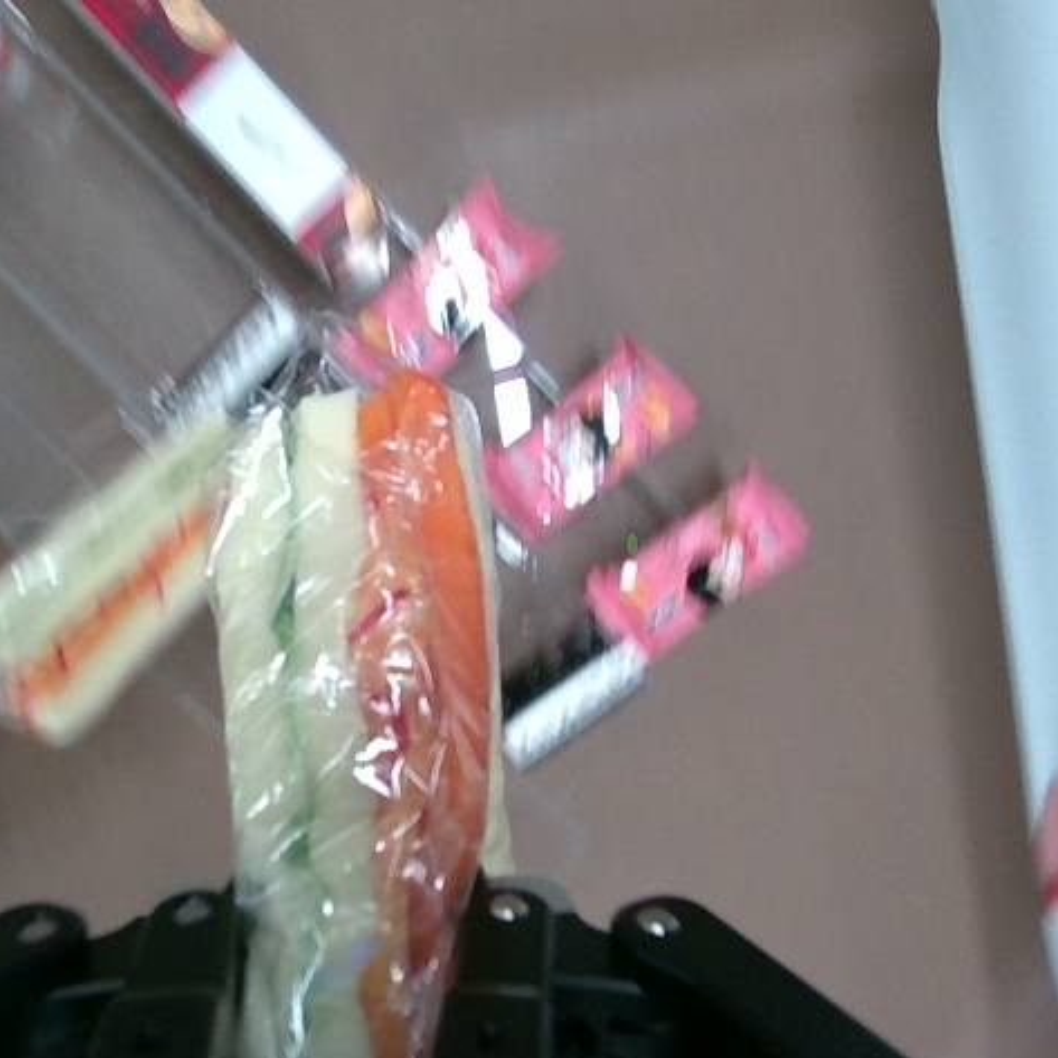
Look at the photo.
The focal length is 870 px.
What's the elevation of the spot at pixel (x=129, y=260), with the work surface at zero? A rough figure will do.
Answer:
Its height is 0 cm.
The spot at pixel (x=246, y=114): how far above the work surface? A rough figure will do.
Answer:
Its height is 10 cm.
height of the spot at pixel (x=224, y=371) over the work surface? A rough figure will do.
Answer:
Its height is 14 cm.
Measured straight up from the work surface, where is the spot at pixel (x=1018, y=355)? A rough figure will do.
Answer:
Its height is 3 cm.
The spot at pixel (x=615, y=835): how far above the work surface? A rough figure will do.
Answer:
Its height is 0 cm.
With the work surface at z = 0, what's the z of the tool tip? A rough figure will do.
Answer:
I'd estimate 37 cm.
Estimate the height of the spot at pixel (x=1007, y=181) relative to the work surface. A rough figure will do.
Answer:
It's 4 cm up.
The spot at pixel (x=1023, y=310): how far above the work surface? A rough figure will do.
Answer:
Its height is 4 cm.
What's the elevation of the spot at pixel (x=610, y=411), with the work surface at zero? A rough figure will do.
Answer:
Its height is 6 cm.
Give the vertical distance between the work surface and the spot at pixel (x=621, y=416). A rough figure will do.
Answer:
Its height is 6 cm.
